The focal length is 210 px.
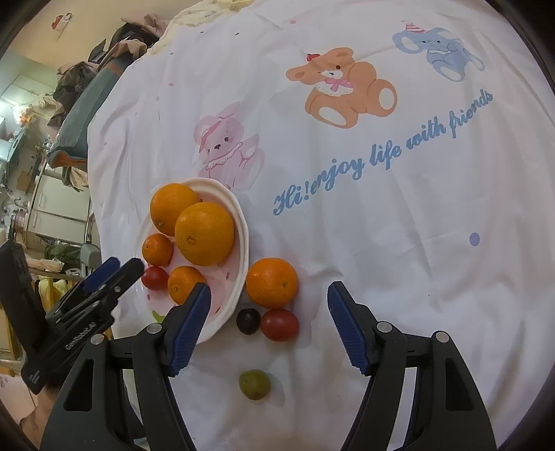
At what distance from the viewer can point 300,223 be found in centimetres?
18.4

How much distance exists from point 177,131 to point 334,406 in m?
0.40

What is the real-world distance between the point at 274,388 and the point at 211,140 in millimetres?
297

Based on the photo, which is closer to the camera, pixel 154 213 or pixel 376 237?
pixel 376 237

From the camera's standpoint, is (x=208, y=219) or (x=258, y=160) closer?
(x=208, y=219)

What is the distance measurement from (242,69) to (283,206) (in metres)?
0.24

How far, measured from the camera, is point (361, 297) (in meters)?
0.15

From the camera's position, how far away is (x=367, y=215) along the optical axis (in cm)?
15.6

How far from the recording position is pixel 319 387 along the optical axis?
0.14 meters

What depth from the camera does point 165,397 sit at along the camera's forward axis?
0.04 m

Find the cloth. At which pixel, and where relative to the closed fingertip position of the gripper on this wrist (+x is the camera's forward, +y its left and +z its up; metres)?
[399, 243], offset (0.014, -0.099, 0.027)

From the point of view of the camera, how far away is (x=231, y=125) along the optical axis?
9.70 inches

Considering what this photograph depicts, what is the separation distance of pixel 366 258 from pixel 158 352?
0.486 ft

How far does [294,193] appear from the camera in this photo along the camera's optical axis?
0.19 meters

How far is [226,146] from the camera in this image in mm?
243

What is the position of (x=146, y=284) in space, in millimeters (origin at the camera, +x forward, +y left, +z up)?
(236, 157, -69)

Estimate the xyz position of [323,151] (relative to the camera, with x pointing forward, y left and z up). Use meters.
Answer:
(0.179, -0.049, 0.072)
